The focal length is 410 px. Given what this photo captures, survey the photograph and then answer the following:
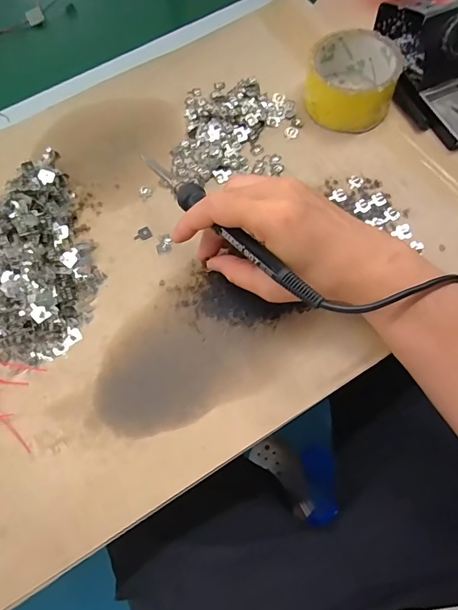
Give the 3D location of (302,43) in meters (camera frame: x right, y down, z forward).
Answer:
(0.082, -0.293, 0.456)

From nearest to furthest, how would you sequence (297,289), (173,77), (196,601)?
(297,289) < (196,601) < (173,77)

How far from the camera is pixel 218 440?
311 millimetres

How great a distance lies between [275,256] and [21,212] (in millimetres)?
246

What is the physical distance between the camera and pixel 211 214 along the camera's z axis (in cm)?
28.3

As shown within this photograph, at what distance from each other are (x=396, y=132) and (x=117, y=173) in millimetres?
284

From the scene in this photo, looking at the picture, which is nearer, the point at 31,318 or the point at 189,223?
the point at 189,223

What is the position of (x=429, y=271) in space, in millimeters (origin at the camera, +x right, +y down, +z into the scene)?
(147, -25, 299)

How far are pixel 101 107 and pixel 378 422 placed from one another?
1.559 feet

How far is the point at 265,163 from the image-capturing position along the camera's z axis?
40.7cm

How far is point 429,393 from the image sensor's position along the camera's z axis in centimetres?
32.4

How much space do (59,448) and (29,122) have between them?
339mm

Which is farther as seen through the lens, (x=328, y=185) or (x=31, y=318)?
(x=328, y=185)

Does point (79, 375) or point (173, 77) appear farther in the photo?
point (173, 77)

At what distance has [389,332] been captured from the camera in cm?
30.0

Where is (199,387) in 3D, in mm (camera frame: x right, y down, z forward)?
(-24, 66, 327)

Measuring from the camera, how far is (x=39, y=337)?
34.3cm

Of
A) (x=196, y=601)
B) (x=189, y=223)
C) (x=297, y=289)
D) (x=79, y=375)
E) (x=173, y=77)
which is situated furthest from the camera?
(x=173, y=77)

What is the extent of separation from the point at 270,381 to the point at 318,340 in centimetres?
5.4

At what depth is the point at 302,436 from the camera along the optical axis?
2.672 feet

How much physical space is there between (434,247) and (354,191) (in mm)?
89

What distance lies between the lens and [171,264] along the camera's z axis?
1.210ft

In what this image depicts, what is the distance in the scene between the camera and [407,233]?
0.37 metres
